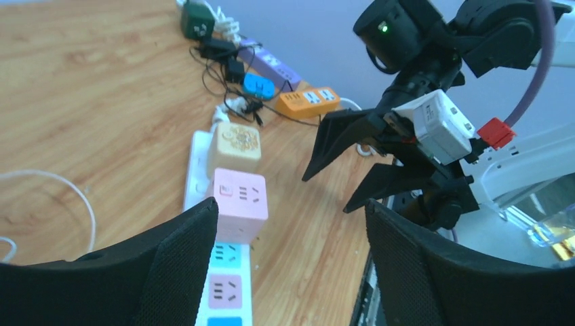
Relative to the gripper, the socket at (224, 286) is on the left.
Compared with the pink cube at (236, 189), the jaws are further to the right in the image.
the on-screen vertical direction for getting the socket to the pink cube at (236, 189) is up
